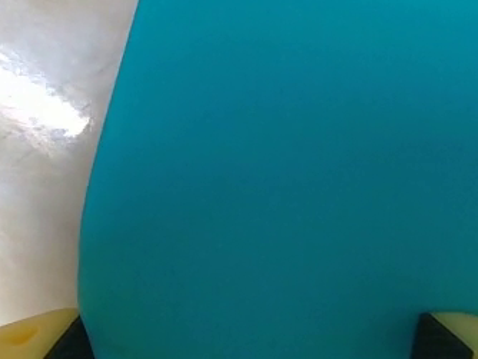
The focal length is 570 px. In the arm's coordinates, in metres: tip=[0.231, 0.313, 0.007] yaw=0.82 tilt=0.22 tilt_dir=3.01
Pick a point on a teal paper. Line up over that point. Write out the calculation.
Teal paper: pixel (418, 77)
Going straight down, the gripper lands at: (261, 335)
Offset right in the image ≈ 0.023 m
Offset up in the image ≈ 0.043 m
Image right, in the arm's axes = (cos(yaw), sin(yaw)) = (cos(0.82), sin(0.82)) = (0.682, 0.731)
Image up, in the arm's axes = (-sin(yaw), cos(yaw)) = (-0.731, 0.682)
Move = offset right * image right + offset up * image up = 0.023 * (0.682, 0.731) + 0.043 * (-0.731, 0.682) = (-0.016, 0.046) m
Target = tip + move = (0.231, 0.313) + (-0.016, 0.046) = (0.215, 0.359) m
Length of the move = sqrt((-0.016)^2 + 0.046^2) = 0.049 m
Already lined up (within 0.02 m)? 0.049 >= 0.02, so no
